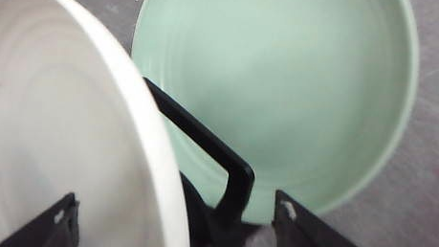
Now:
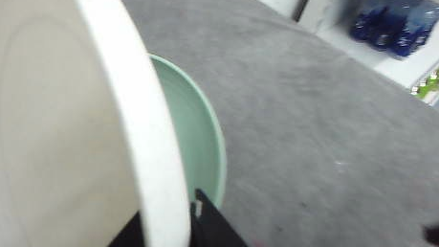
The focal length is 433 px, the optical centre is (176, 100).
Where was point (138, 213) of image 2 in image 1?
on the gripper
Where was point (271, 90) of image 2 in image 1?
out of view
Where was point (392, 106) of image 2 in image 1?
out of view
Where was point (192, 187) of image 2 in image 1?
[360, 85]
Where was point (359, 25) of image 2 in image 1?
out of view
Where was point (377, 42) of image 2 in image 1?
out of view
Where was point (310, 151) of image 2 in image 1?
out of view
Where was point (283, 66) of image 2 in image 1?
out of view
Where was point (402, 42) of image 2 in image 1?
out of view
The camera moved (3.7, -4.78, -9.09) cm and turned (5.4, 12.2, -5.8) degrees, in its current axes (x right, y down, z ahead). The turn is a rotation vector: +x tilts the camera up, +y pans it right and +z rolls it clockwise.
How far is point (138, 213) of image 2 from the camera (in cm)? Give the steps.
Match in image 1: it moves with the camera, so can't triangulate
Estimated depth ≈ 10.7 cm
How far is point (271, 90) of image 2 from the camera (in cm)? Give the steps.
Match in image 1: out of view, so can't triangulate
Estimated depth ≈ 66.5 cm
